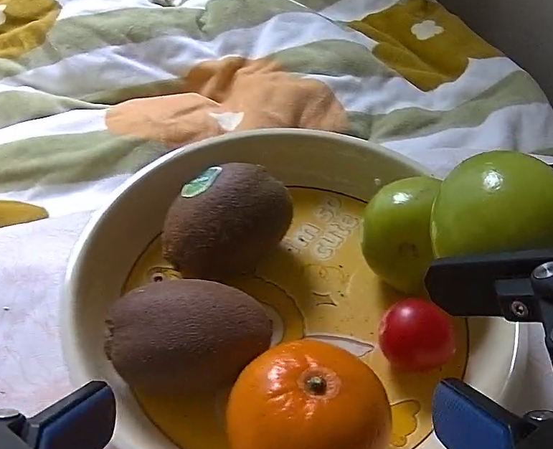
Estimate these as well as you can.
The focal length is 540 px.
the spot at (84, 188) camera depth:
554 millimetres
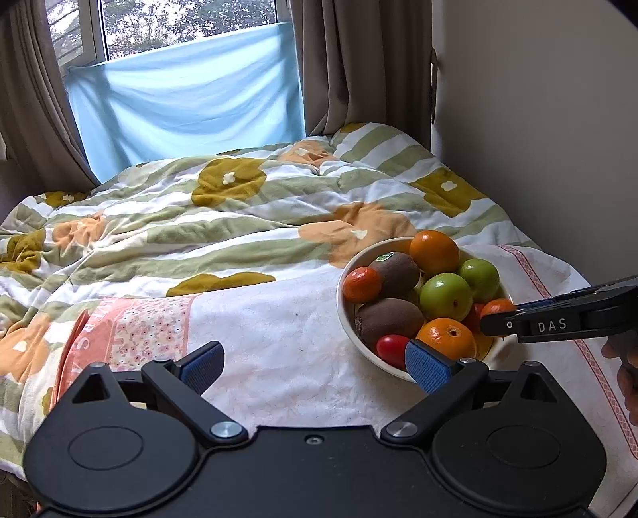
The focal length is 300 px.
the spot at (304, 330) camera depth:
312 millimetres
